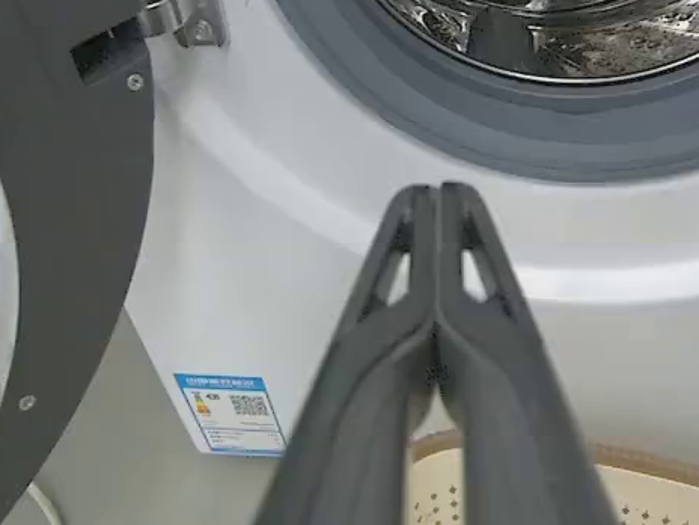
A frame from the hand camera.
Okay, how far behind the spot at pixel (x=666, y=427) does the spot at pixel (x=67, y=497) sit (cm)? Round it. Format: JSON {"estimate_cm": 17}
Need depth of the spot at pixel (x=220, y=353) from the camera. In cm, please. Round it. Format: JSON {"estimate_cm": 56}
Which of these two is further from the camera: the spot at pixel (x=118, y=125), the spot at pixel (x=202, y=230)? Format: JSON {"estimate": "spot at pixel (x=202, y=230)"}
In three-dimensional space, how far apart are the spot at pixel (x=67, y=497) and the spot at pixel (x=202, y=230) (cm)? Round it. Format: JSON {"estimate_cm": 36}
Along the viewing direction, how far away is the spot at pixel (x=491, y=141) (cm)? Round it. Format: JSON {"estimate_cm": 40}
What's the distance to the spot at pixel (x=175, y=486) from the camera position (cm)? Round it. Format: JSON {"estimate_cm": 69}
